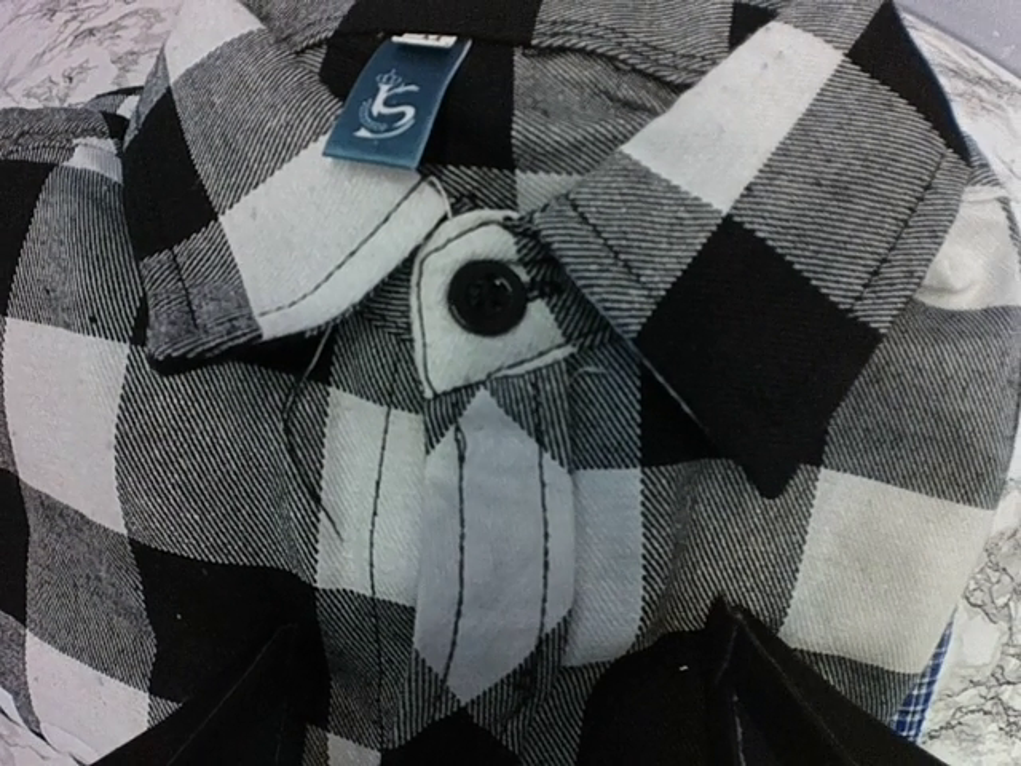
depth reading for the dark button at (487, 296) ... 8.2 cm
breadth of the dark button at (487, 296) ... 1.1 cm
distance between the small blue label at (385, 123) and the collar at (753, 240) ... 5.9 cm
